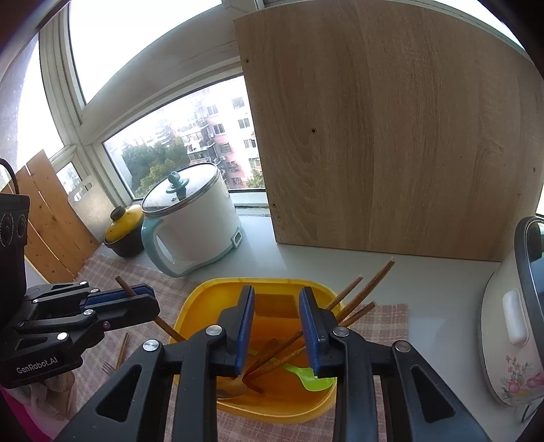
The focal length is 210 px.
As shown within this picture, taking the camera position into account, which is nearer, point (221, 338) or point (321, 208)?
point (221, 338)

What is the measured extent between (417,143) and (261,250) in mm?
331

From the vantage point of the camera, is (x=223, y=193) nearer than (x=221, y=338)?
No

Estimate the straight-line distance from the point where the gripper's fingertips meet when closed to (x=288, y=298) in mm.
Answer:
70

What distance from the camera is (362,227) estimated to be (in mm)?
325

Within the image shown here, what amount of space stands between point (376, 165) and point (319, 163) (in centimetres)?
8.3

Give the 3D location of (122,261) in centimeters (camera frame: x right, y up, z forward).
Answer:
(-43.2, -7.1, 48.2)

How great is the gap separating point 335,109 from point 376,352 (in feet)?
0.893

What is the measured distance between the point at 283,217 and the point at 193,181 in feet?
0.584

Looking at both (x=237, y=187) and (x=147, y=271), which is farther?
(x=237, y=187)

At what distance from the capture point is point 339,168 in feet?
0.921

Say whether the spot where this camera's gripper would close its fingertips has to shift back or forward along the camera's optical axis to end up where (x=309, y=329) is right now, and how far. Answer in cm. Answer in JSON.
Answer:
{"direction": "back", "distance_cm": 4.4}

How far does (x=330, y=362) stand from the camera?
6.6cm

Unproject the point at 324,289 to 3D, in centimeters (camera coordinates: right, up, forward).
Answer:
(4.2, -4.3, 16.3)

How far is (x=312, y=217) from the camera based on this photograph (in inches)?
13.72

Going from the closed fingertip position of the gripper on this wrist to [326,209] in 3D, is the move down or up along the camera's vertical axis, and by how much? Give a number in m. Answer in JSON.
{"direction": "up", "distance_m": 0.079}

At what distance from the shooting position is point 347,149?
0.259 m

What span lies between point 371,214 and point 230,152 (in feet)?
1.141

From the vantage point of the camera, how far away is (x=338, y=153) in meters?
0.268

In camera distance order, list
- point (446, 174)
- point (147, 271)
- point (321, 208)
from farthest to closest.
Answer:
point (147, 271)
point (321, 208)
point (446, 174)

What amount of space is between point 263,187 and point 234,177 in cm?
8.3

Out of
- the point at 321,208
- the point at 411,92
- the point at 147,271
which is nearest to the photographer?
the point at 411,92

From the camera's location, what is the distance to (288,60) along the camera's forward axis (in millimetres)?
204

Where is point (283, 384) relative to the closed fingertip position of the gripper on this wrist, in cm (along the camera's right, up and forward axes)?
(1.1, -15.2, 8.9)

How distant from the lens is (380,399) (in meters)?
0.173

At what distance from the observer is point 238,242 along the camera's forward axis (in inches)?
16.85

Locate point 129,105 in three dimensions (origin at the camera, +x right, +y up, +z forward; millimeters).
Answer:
(-348, 316, 340)
